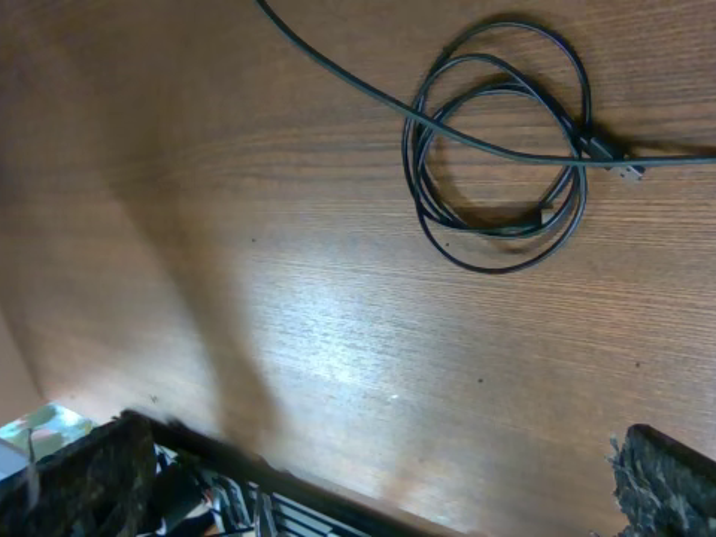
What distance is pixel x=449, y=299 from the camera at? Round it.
32cm
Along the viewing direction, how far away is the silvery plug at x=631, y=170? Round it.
23cm
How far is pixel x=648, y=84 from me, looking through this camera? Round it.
21cm
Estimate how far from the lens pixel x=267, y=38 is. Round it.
34cm
